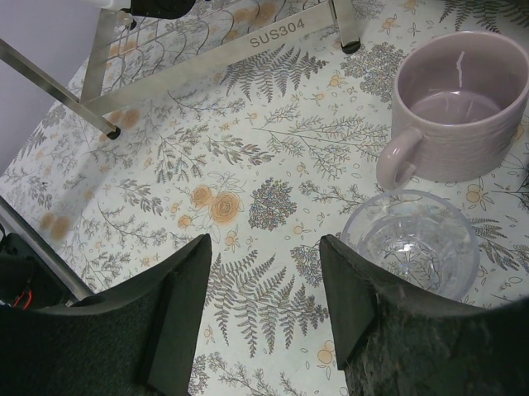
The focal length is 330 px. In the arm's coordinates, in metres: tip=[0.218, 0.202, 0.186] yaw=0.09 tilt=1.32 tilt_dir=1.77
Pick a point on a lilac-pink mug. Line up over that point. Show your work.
Lilac-pink mug: pixel (461, 87)
Spot straight below the gripper: (344, 295)
Offset right in the image ≈ 0.132 m
Offset up in the image ≈ 0.172 m
Image right, in the arm's axes = (cos(yaw), sin(yaw)) = (cos(0.09), sin(0.09)) = (0.996, 0.090)
Image up, in the arm's axes = (-sin(yaw), cos(yaw)) = (-0.090, 0.996)
Move = offset right * image right + offset up * image up = 0.132 * (0.996, 0.090) + 0.172 * (-0.090, 0.996) = (0.116, 0.183) m
New position = tip + move = (0.218, 0.202) + (0.116, 0.183) = (0.334, 0.385) m
Distance to move = sqrt(0.116^2 + 0.183^2) = 0.217 m
Lined up already (within 0.02 m)? 0.217 >= 0.02, so no
